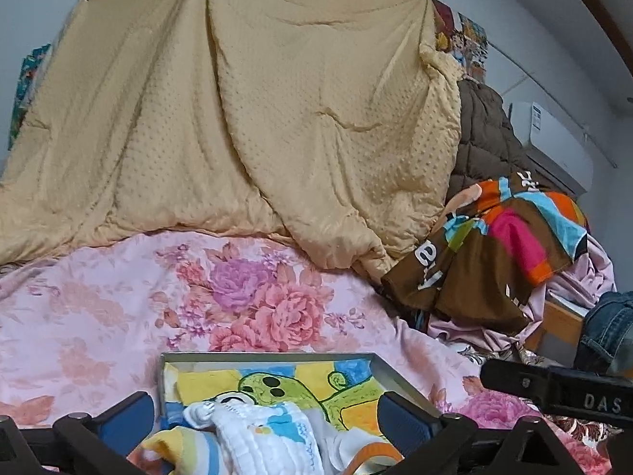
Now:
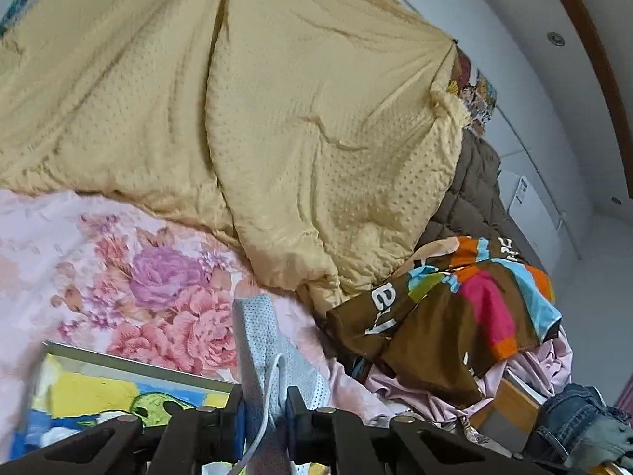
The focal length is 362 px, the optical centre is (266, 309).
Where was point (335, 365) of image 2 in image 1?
[399, 322]
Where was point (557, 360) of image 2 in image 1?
[598, 273]
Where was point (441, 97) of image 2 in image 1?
[430, 57]
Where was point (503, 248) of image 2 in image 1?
[524, 181]
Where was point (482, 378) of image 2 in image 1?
[527, 304]
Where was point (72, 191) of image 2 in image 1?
[141, 233]
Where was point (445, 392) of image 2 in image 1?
[495, 323]
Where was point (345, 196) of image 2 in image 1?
[373, 173]
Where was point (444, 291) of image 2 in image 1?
[476, 236]
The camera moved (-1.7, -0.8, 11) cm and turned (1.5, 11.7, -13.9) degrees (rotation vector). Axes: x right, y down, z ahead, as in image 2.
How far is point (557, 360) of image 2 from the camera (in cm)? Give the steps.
Match in image 1: (598, 273)
Lens distortion: too large to triangulate
Estimated depth ≈ 67.6 cm
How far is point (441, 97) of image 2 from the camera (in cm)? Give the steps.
Match in image 1: (430, 57)
Lens distortion: too large to triangulate
Estimated depth ≈ 78.2 cm
